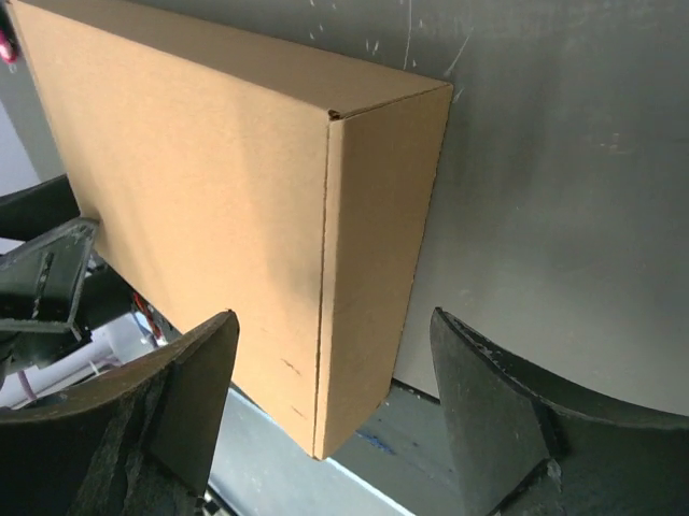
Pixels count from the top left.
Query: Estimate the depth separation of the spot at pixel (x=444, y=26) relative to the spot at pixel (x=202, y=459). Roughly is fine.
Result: Around 32 millimeters
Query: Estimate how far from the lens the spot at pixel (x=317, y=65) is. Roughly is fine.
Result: Around 158 millimeters
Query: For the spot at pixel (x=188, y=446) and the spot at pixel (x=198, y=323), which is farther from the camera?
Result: The spot at pixel (x=198, y=323)
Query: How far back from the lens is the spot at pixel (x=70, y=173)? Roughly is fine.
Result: Around 303 millimeters
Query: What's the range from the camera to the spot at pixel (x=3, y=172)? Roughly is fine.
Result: Around 647 millimeters
